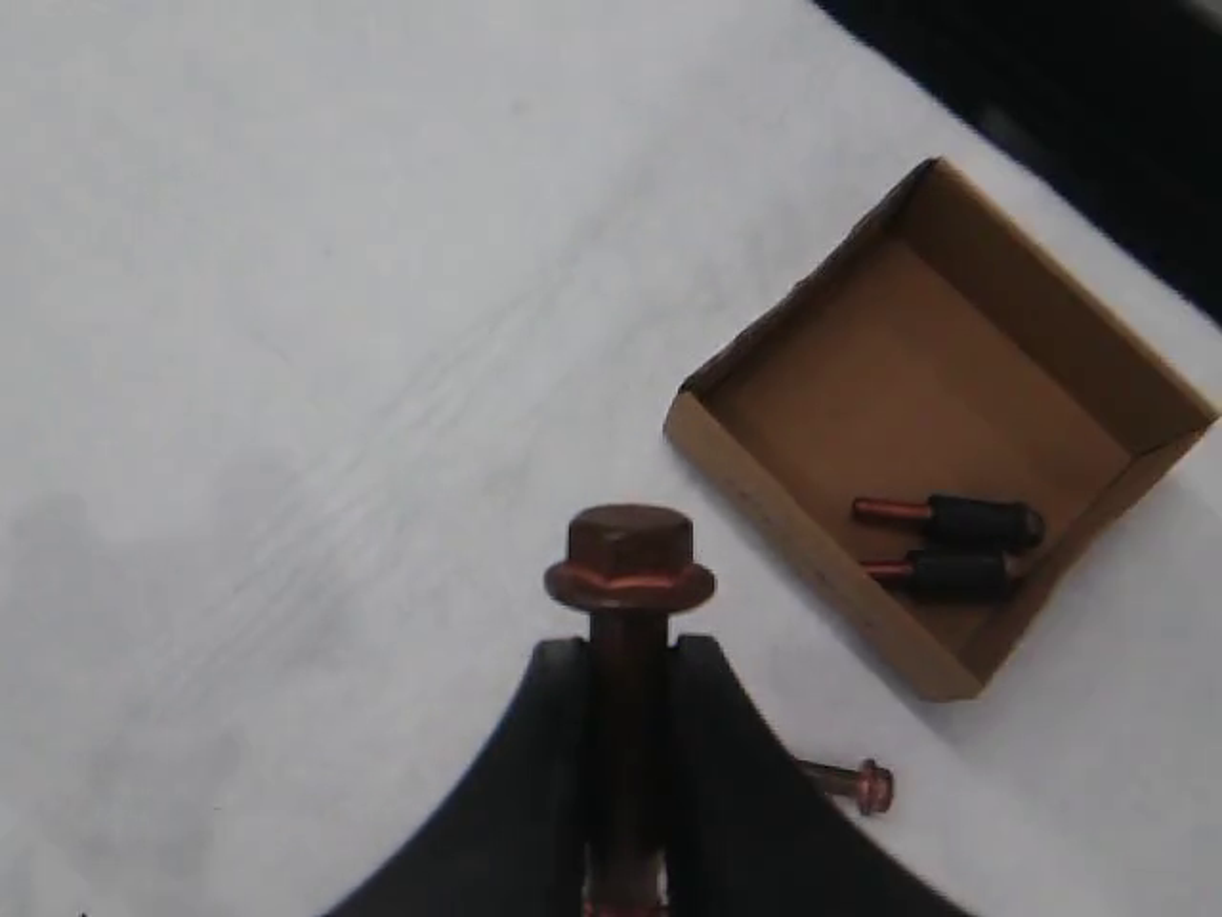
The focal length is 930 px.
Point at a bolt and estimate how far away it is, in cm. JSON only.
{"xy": [631, 574], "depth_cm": 9.9}
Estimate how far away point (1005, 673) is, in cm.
38.3
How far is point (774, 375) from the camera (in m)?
0.41
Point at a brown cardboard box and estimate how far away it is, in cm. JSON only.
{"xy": [940, 358], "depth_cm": 41.5}
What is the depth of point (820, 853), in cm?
6.9
